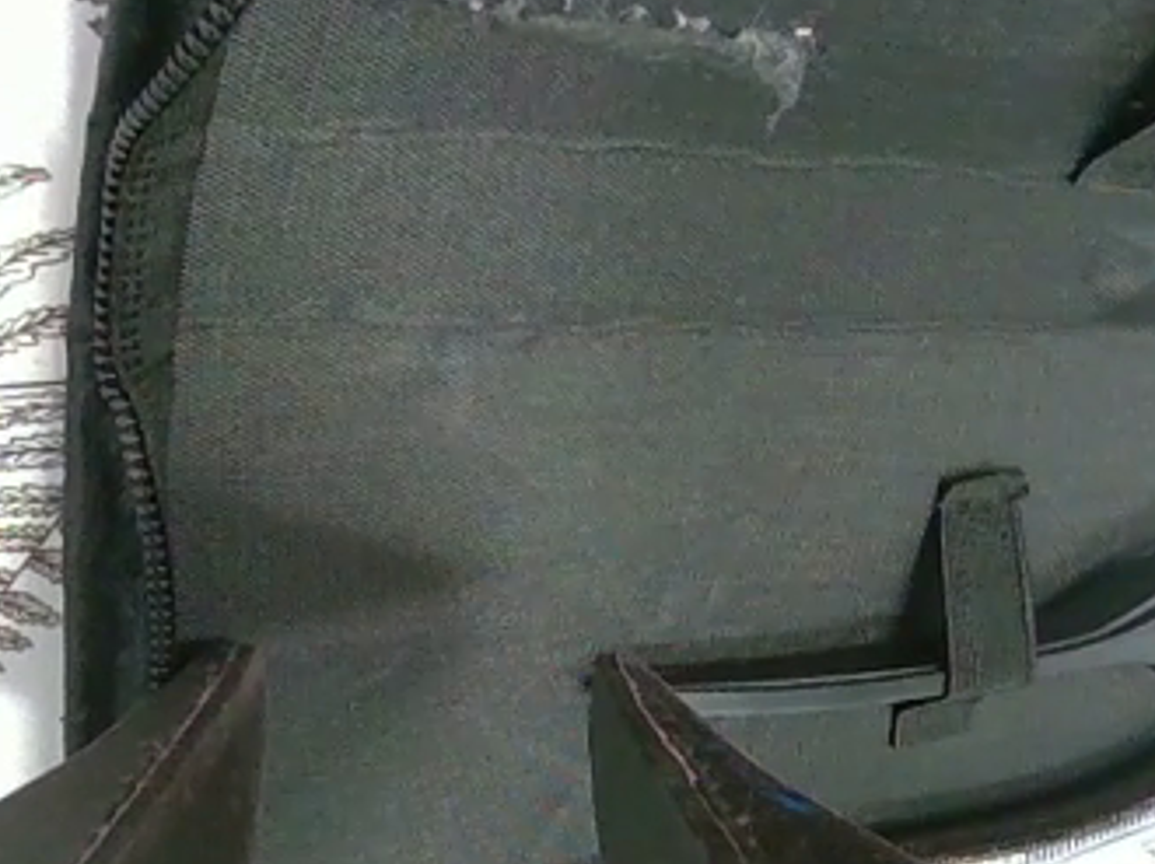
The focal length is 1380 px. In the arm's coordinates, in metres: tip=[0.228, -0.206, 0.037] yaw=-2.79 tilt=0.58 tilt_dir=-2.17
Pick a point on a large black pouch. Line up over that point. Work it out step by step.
Large black pouch: at (789, 187)
Where the gripper would land: (363, 606)
Offset right in the image ≈ 0.052 m
Offset up in the image ≈ 0.044 m
Image right, in the arm's axes = (cos(yaw), sin(yaw)) = (cos(-2.79), sin(-2.79)) = (-0.939, -0.344)
Image up, in the arm's axes = (-sin(yaw), cos(yaw)) = (0.344, -0.939)
Move = offset right × image right + offset up × image up = 0.052 × (-0.939, -0.344) + 0.044 × (0.344, -0.939) = (-0.034, -0.059) m
Target = tip + move = (0.228, -0.206) + (-0.034, -0.059) = (0.194, -0.265) m
Length of the move = √((-0.034)² + (-0.059)²) = 0.068 m
Lined up already (within 0.02 m)? 0.068 ≥ 0.02, so no
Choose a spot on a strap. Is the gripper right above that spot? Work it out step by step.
Strap: at (981, 536)
Where the gripper would land: (363, 606)
Offset right in the image ≈ 0.093 m
Offset up in the image ≈ -0.013 m, after correcting for the viewing angle (in raw pixels, the point is above the landing spot)
Image right, in the arm's axes = (cos(yaw), sin(yaw)) = (cos(-2.79), sin(-2.79)) = (-0.939, -0.344)
Image up, in the arm's axes = (-sin(yaw), cos(yaw)) = (0.344, -0.939)
Move = offset right × image right + offset up × image up = 0.093 × (-0.939, -0.344) + (-0.013) × (0.344, -0.939) = (-0.092, -0.020) m
Target = tip + move = (0.228, -0.206) + (-0.092, -0.020) = (0.136, -0.226) m
Length of the move = √((-0.092)² + (-0.020)²) = 0.094 m
Lined up (within 0.02 m)? 0.094 ≥ 0.02, so no
